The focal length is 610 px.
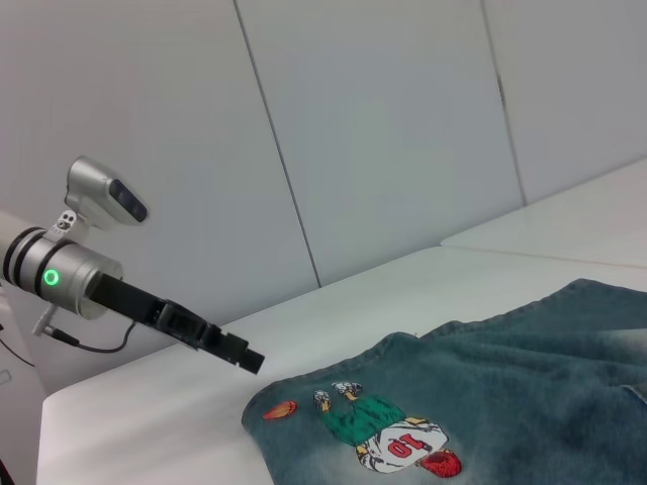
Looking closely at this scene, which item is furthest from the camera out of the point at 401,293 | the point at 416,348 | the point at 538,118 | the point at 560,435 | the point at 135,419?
the point at 538,118

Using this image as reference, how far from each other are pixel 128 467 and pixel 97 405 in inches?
7.61

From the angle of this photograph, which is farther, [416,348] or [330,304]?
[330,304]

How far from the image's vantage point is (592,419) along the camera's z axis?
32.1cm

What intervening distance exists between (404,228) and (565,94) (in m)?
0.366

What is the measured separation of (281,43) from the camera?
0.869 m

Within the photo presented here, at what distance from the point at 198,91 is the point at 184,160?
0.313ft

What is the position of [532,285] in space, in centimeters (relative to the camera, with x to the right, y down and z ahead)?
(21.6, 4.4, 65.4)

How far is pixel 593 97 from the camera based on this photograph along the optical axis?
3.467 ft

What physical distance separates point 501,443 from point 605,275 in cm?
34.1

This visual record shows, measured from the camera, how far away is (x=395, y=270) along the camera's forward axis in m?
0.876

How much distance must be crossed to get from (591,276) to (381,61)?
1.516ft

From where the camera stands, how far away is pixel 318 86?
35.17 inches

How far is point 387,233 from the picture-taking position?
95.3 cm

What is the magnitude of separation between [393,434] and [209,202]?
0.534 m

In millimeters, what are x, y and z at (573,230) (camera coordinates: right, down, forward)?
(323, -17, 815)

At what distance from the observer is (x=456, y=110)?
0.969m

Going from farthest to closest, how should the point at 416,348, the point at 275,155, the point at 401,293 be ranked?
the point at 275,155 > the point at 401,293 > the point at 416,348

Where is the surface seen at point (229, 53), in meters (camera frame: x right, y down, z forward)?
(-0.137, -0.263, 0.847)

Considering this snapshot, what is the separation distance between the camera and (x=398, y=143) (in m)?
0.943

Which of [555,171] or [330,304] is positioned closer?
[330,304]

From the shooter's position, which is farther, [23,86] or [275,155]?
[275,155]

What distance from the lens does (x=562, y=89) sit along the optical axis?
103.2cm
